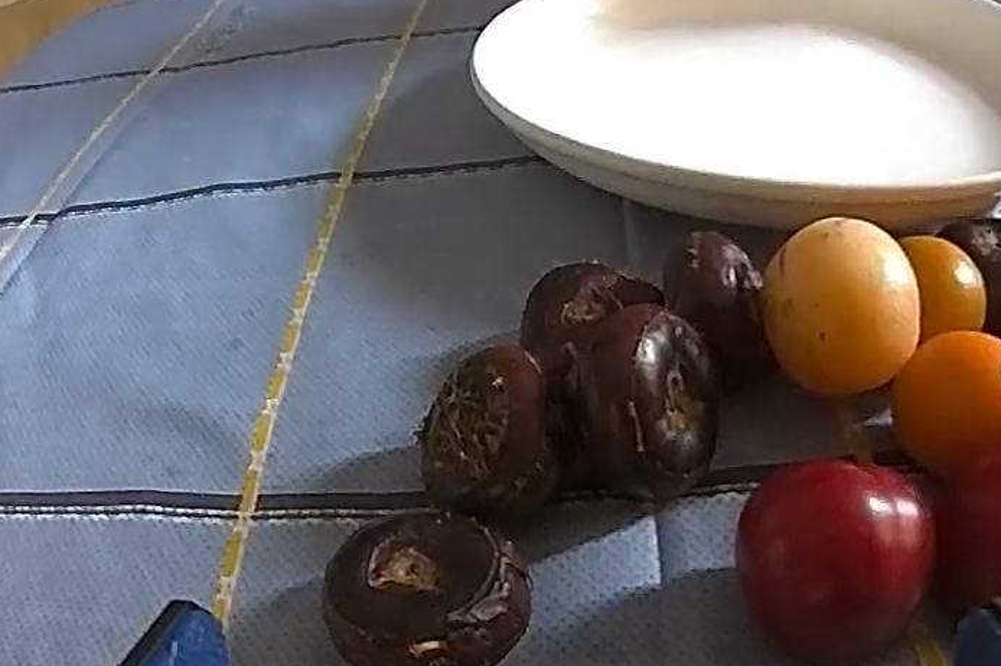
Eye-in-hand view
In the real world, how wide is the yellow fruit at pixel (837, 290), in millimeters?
Around 38 mm across.
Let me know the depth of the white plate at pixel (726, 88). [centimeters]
About 36.5 cm.
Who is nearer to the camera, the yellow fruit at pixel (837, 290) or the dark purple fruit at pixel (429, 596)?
The nearer one is the dark purple fruit.
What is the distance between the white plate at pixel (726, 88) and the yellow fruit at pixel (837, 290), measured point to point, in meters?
About 0.193 m apart.
